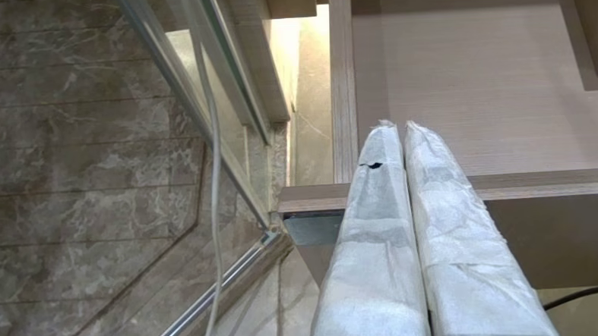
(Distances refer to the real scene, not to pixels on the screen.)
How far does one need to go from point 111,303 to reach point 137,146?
20.9cm

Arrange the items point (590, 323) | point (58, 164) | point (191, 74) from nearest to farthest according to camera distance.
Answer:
point (191, 74) < point (590, 323) < point (58, 164)

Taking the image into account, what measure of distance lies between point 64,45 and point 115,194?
0.888ft

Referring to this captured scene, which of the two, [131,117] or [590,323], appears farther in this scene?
[131,117]

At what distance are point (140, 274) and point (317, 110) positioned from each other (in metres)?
0.325

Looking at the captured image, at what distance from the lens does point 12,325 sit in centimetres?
58.9

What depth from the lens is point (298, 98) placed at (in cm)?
74.6

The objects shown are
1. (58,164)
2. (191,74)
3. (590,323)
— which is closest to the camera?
(191,74)

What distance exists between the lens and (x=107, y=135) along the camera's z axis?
0.699 meters

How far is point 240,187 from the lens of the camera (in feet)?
1.635

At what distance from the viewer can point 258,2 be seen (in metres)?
0.502

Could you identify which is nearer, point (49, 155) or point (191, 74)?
point (191, 74)

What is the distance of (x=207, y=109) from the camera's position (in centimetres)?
38.4

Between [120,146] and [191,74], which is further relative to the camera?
[120,146]

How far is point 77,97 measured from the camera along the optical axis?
73.0 cm

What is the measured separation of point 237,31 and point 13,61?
17.11 inches

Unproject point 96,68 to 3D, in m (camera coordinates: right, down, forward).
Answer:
(-0.294, -0.145, 0.751)

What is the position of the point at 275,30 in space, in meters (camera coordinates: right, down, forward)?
(-0.029, -0.161, 0.583)

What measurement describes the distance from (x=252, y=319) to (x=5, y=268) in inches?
11.57

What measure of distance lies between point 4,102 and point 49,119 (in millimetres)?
74

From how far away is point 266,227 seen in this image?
59.8cm

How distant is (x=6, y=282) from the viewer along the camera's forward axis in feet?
2.006

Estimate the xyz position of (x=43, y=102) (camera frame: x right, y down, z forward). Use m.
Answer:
(-0.356, -0.093, 0.731)
